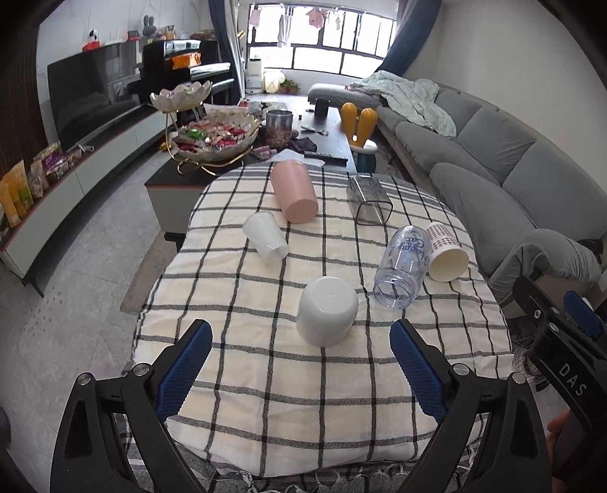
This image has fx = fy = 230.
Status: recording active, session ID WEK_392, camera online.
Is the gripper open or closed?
It is open.
Judging from the image, how far is the paper cup at (446, 252) from the pink cup at (294, 192)? Reply in plain English.
Looks like 25.9 cm.
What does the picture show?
A gripper is held over a cloth-covered surface with several cups on it, in a living room with a sofa and a TV.
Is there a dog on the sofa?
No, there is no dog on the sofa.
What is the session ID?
The session ID is WEK_392.
Is the small translucent cup at (266, 237) nearer the camera than the pink cup at (294, 192), or is it the reverse? Reply in plain English.
That's the small translucent cup.
Which of the two, the white cup at (327, 312) or the paper cup at (446, 252), is further from the camera? Reply in plain English.
The paper cup is further.
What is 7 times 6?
It is 42.
